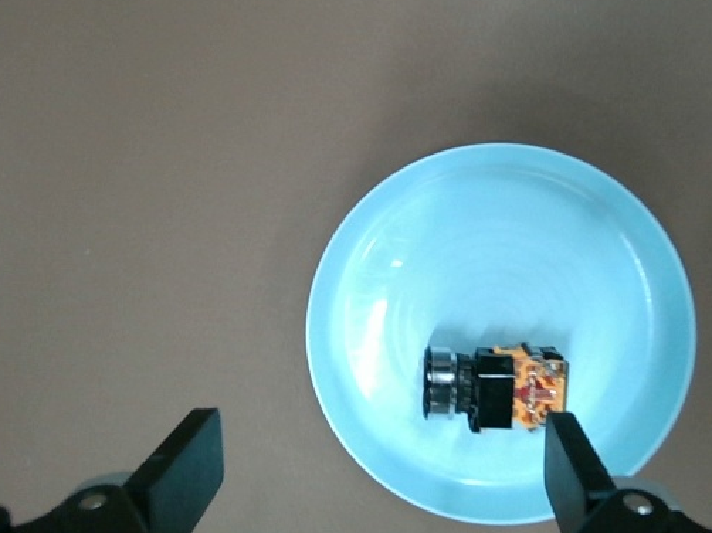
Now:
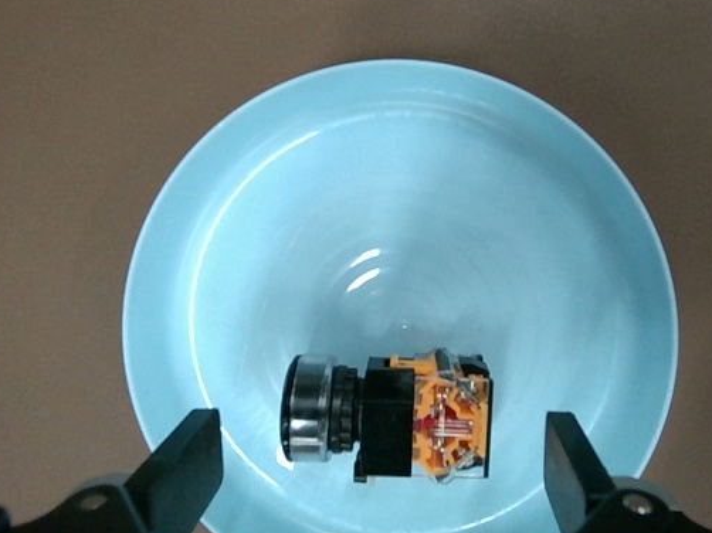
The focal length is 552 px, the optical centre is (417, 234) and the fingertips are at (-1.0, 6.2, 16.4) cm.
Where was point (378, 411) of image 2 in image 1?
[490, 383]
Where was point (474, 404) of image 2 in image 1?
[555, 379]
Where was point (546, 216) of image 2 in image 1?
[599, 248]
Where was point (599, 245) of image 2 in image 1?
[638, 270]
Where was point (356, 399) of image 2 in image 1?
[473, 375]
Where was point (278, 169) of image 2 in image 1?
[408, 216]
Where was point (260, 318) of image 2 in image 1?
[395, 319]
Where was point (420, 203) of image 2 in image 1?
[508, 238]
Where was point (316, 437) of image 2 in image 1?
[448, 401]
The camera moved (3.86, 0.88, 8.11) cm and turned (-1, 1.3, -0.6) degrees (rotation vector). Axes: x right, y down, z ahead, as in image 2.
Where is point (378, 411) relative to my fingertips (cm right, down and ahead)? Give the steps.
Match in image 1: (490, 383)
Lens distortion: small
With the camera's turn undone = (490, 383) rotated by (1, -1.3, 0.6) degrees = (475, 373)
Disparity in x = 475 - 378 = 97 px
Pixels from centre = 475 - 417 = 58 px
Depth = (focal length * move right - pixels from centre * move ahead) / disparity = (552 * 3.86 - 58 * 8.11) / 97 = (2130.72 - 470.38) / 97 = 1660.34 / 97 = 17.1 cm
Right of the camera = (x - centre x) * depth / focal length = (378 - 417) * 17.1 / 552 = -1.2 cm
Down from the camera = (y - centre y) * depth / focal length = (411 - 234) * 17.1 / 552 = 5.5 cm
Offset = (right, down, depth) - fingertips = (-1.2, 5.5, 17.1) - (-1.0, 6.2, 16.4) = (-0.2, -0.7, 0.7) cm
Would closing now pinch that exact spot? maybe
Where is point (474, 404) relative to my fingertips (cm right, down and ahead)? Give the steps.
Match in image 1: (555, 379)
Lens distortion: small
With the camera's turn undone = (555, 379) rotated by (1, -1.3, 0.6) degrees = (540, 369)
Disparity in x = 540 - 474 = 66 px
Pixels from centre = 540 - 417 = 123 px
Depth = (focal length * move right - pixels from centre * move ahead) / disparity = (552 * 3.86 - 123 * 8.11) / 66 = (2130.72 - 997.53) / 66 = 1133.19 / 66 = 17.2 cm
Right of the camera = (x - centre x) * depth / focal length = (474 - 417) * 17.2 / 552 = 1.8 cm
Down from the camera = (y - centre y) * depth / focal length = (404 - 234) * 17.2 / 552 = 5.3 cm
Offset = (right, down, depth) - fingertips = (1.8, 5.3, 17.2) - (-1.0, 6.2, 16.4) = (2.8, -0.9, 0.8) cm
Would closing now pinch that exact spot? maybe
